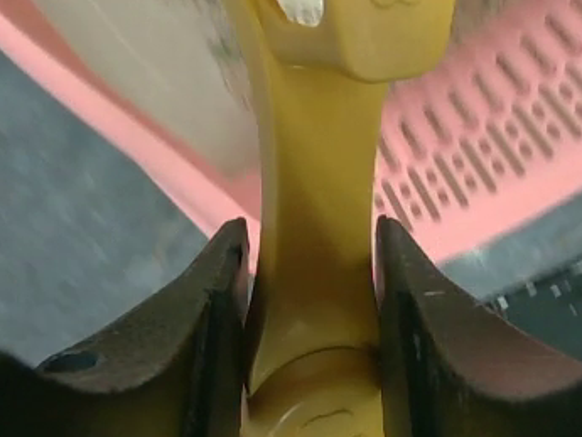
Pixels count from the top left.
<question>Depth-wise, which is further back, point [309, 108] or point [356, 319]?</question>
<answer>point [356, 319]</answer>
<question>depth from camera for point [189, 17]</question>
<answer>360 mm</answer>
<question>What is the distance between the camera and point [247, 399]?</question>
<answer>131 mm</answer>
